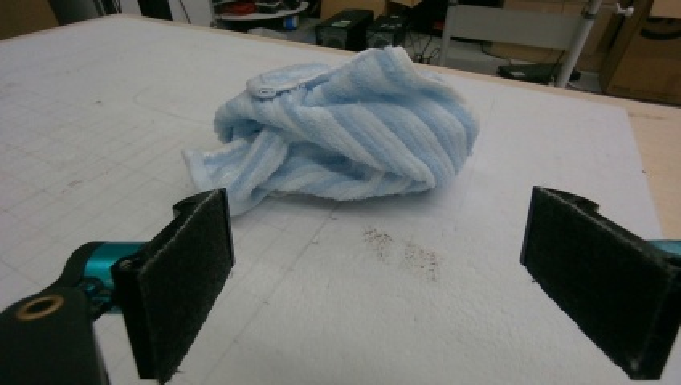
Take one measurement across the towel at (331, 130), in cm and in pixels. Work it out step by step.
Real size: about 18.8 cm
Endpoints: (185, 155), (466, 108)
Apparent size = sqrt((466 - 185)^2 + (155 - 108)^2) = 285 px
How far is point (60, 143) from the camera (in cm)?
29.9
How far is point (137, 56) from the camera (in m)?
0.467
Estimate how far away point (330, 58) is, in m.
0.462
